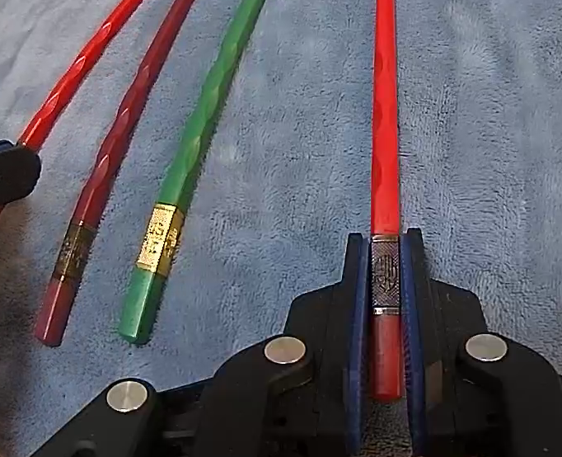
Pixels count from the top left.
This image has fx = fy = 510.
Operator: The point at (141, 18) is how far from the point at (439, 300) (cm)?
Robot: 16.6 cm
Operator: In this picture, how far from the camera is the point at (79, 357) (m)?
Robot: 0.143 m
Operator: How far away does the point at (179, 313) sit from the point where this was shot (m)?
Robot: 0.139 m
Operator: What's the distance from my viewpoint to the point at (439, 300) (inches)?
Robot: 3.6 in
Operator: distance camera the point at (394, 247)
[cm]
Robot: 12.3 cm
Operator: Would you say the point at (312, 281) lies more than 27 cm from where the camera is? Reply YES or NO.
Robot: NO
